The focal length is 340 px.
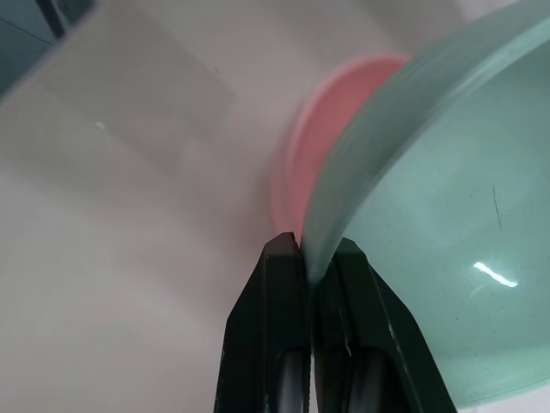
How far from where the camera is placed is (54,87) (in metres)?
0.153

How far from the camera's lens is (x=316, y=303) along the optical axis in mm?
70

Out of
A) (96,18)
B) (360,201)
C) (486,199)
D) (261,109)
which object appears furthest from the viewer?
(261,109)

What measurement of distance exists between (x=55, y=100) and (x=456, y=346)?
204mm

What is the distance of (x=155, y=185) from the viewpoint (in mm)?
176

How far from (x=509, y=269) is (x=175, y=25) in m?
0.192

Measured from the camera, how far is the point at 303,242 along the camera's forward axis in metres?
0.079

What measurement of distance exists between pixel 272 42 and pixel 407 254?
149mm

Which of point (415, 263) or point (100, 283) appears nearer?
point (415, 263)

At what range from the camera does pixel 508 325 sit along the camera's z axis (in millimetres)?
138

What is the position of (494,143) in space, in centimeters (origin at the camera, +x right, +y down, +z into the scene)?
(7.3, -2.1, 11.3)

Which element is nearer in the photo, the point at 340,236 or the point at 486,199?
the point at 340,236

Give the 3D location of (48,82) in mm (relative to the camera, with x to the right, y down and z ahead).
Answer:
(-103, -56, 152)

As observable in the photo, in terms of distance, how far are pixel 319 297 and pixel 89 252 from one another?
0.447 feet

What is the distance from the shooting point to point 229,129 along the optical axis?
0.194 meters

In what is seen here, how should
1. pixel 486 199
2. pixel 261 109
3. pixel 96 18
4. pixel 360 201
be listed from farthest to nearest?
pixel 261 109 → pixel 96 18 → pixel 486 199 → pixel 360 201

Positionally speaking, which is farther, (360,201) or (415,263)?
(415,263)

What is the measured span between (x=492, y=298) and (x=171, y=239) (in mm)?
150

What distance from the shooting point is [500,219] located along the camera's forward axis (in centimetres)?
12.7

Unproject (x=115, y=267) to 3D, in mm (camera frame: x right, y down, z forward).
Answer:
(-79, 30, 167)

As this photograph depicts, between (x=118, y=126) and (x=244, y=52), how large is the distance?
82 mm

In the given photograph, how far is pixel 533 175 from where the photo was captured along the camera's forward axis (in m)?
0.120

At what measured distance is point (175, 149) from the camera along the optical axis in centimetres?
18.0
